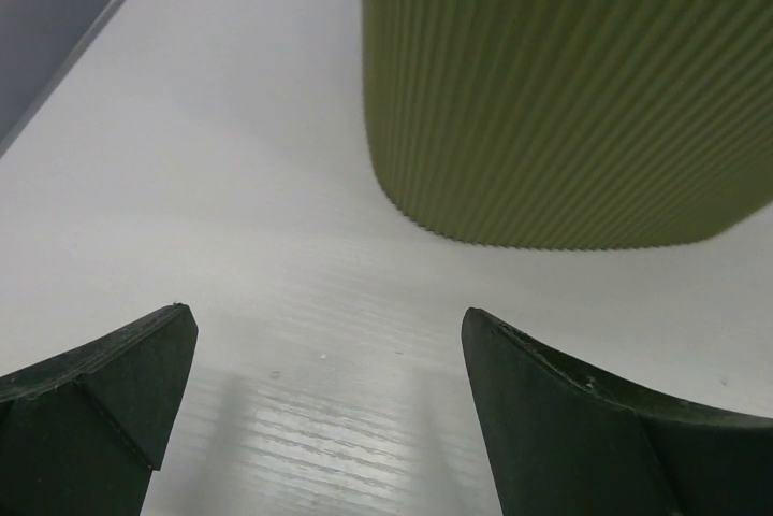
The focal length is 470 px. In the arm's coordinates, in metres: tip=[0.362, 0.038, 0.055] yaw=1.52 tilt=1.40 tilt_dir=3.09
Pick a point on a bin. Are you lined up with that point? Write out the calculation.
Bin: pixel (566, 118)
Where the gripper would land, going straight down: (330, 365)
Offset right in the image ≈ 0.075 m
Offset up in the image ≈ 0.053 m
Image right, in the arm's axes = (cos(yaw), sin(yaw)) = (cos(1.52), sin(1.52)) = (0.051, 0.999)
Image up, in the arm's axes = (-sin(yaw), cos(yaw)) = (-0.999, 0.051)
Move = offset right × image right + offset up × image up = 0.075 × (0.051, 0.999) + 0.053 × (-0.999, 0.051) = (-0.049, 0.078) m
New position = tip + move = (0.362, 0.038) + (-0.049, 0.078) = (0.313, 0.116) m
Length of the move = √((-0.049)² + 0.078²) = 0.092 m
Lined up (within 0.02 m)? 0.092 ≥ 0.02, so no
